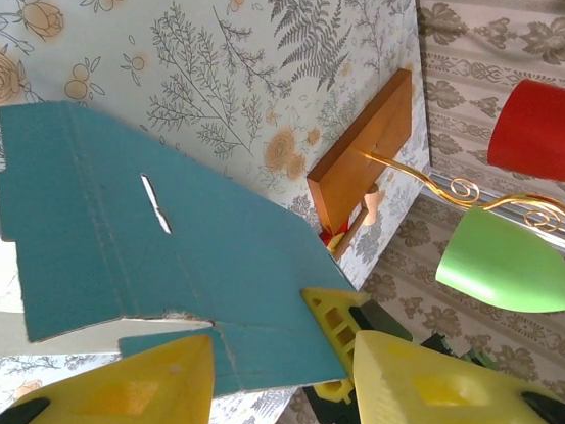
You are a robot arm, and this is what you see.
The gap from the gripper tips to the blue sheet located at (151,238) is around 8.4 cm.
